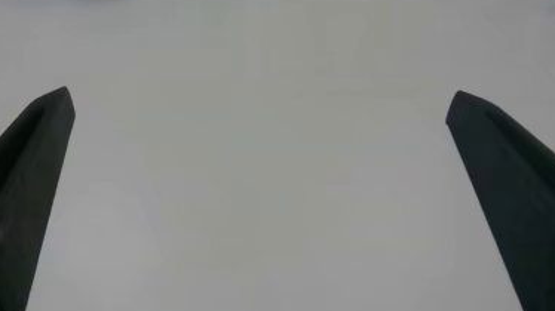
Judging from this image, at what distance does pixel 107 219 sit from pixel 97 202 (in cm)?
1.6

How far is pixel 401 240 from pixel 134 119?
0.191 m

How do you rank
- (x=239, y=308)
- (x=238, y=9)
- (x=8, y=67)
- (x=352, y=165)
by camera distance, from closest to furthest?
1. (x=239, y=308)
2. (x=352, y=165)
3. (x=8, y=67)
4. (x=238, y=9)

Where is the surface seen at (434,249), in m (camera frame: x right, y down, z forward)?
(0.083, 0.050, 0.271)

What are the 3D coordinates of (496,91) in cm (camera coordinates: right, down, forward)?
(16.1, -4.9, 37.2)

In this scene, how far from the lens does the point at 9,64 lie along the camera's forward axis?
36.7cm

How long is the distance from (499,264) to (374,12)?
0.262 m

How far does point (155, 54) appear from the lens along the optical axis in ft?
1.266

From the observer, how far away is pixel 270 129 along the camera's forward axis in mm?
330

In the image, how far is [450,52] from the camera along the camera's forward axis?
0.405 meters

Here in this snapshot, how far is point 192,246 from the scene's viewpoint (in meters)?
0.262

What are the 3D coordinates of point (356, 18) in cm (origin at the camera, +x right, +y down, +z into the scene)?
(7.1, -12.5, 43.9)

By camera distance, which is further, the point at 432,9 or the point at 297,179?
the point at 432,9

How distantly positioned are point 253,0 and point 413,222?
27.3 cm

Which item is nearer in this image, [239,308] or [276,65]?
[239,308]

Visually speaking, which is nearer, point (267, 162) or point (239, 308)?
point (239, 308)

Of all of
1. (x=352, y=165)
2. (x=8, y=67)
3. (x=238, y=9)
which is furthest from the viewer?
(x=238, y=9)

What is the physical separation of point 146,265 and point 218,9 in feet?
0.897

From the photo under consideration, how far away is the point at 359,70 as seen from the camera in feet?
1.256

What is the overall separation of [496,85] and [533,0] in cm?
15.5

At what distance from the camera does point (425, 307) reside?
9.74 inches

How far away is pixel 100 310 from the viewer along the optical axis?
9.17 inches

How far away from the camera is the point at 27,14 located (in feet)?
1.385
